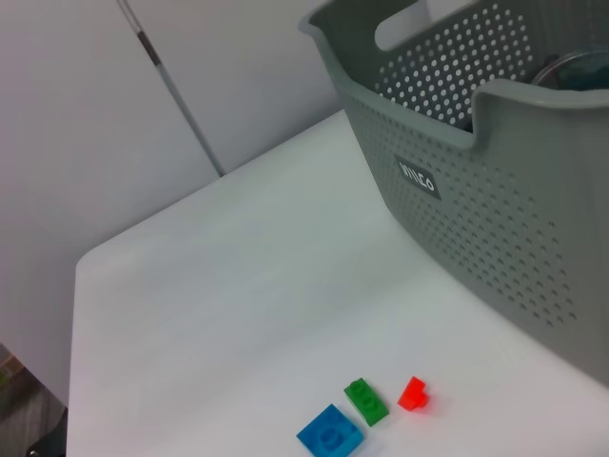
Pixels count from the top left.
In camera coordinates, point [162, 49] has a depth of 0.696 m.
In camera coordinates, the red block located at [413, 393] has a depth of 0.365 m.
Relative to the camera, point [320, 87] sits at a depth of 0.785 m.
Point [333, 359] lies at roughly 0.434 m from the camera.
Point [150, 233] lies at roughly 0.747 m from the camera.
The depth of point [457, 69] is 0.550 m.
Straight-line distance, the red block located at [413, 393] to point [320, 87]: 0.518 m.
